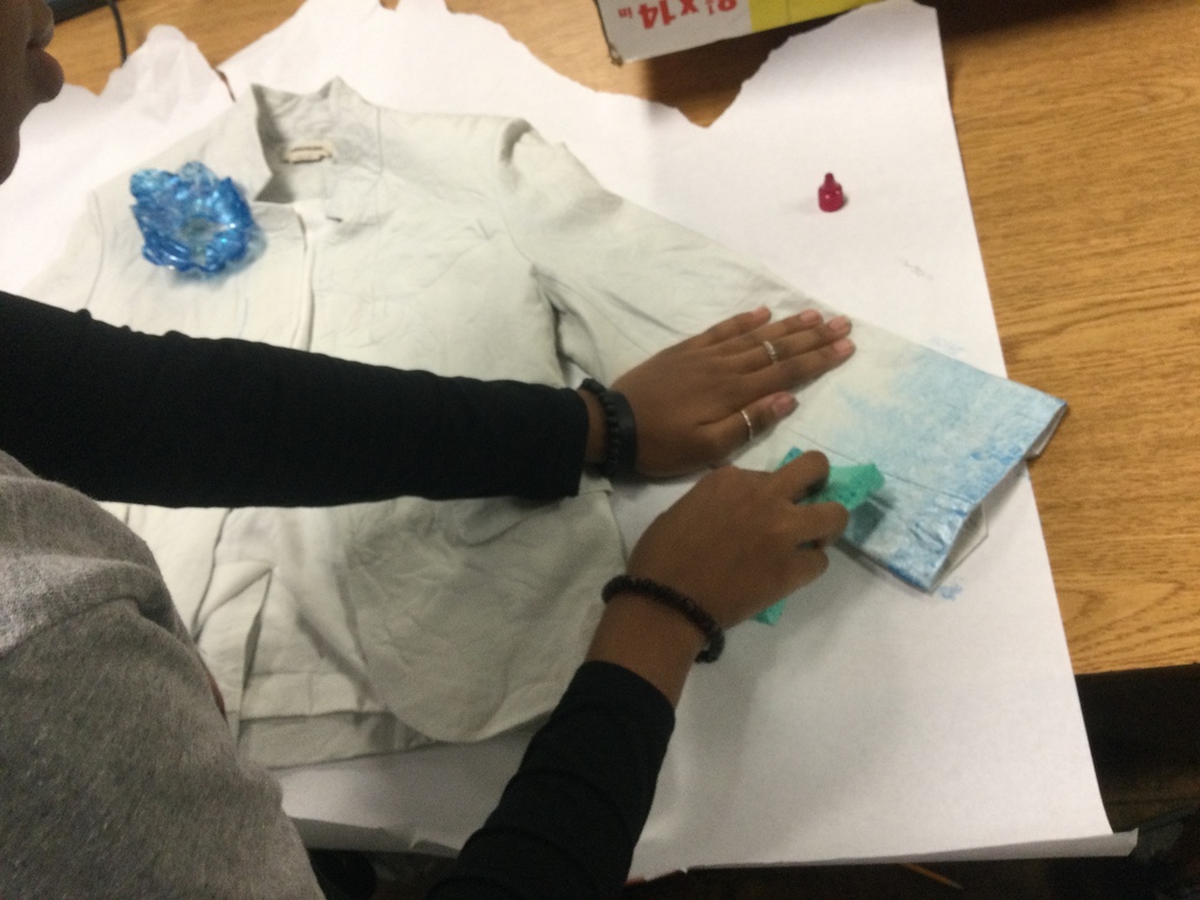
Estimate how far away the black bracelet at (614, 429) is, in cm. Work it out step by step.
Endpoints: (593, 378), (615, 481)
Real size ≈ 7.4 cm
Size in the image = √((615 − 593)² + (481 − 378)²) = 105 px
Focal length ≈ 1070 px
Depth = focal length × real size ÷ size in the image = 1070 × 7.4 ÷ 105 = 75.4 cm
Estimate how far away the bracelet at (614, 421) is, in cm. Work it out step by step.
Endpoints: (593, 378), (614, 481)
Real size ≈ 7.4 cm
Size in the image = √((614 − 593)² + (481 − 378)²) = 105 px
Depth = focal length × real size ÷ size in the image = 1070 × 7.4 ÷ 105 = 75.4 cm
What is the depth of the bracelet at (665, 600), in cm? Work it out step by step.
Endpoints: (611, 579), (723, 651)
Real size ≈ 7.8 cm
Size in the image = √((723 − 611)² + (651 − 579)²) = 133 px
Depth = focal length × real size ÷ size in the image = 1070 × 7.8 ÷ 133 = 62.8 cm
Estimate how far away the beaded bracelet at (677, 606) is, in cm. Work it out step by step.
Endpoints: (611, 578), (723, 649)
Real size ≈ 7.7 cm
Size in the image = √((723 − 611)² + (649 − 578)²) = 133 px
Depth = focal length × real size ÷ size in the image = 1070 × 7.7 ÷ 133 = 61.9 cm
